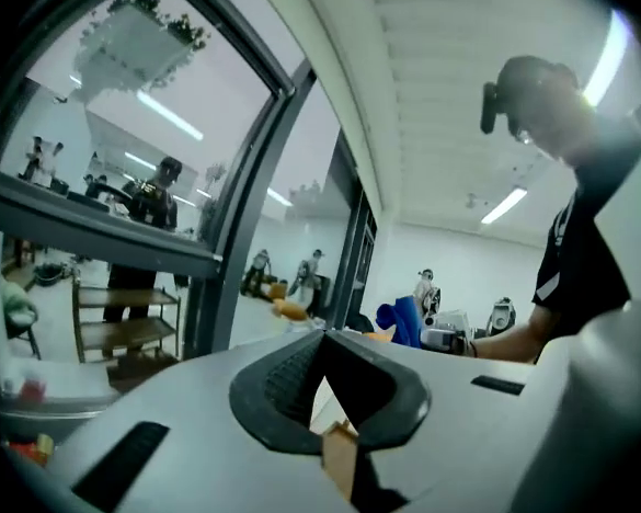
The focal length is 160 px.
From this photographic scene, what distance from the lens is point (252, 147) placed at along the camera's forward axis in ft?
1.715

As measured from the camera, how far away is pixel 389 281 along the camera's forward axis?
297.7 centimetres

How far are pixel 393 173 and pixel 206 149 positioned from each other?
2.529 meters

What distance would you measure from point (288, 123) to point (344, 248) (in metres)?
1.660

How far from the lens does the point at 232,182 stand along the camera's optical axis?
0.521m

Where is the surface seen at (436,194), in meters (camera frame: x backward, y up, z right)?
(-2.527, 1.116, 2.109)

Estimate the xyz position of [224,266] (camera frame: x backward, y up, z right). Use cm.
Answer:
(-51.7, -3.7, -32.8)

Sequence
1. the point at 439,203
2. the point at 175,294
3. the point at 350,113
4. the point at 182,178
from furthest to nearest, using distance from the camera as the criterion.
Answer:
the point at 439,203 → the point at 350,113 → the point at 175,294 → the point at 182,178

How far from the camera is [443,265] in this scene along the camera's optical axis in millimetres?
2888

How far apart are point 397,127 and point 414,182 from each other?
3.850 ft

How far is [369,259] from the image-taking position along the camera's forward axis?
291.4 centimetres

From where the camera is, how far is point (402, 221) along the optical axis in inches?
128.63

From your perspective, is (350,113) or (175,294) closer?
(175,294)

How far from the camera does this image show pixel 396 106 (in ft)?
4.310

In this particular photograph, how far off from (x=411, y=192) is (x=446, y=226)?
115.6cm

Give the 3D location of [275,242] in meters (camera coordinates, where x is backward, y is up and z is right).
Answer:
(-0.944, 0.080, -0.262)

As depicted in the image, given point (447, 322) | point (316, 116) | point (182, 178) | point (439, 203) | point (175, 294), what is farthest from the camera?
point (439, 203)

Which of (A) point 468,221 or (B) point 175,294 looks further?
(A) point 468,221

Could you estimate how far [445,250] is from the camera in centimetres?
294.0

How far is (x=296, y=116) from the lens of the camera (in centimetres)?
62.2

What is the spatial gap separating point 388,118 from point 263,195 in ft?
5.606

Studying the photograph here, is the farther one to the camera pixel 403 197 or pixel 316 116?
pixel 403 197

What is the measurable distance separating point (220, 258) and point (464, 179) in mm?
3151
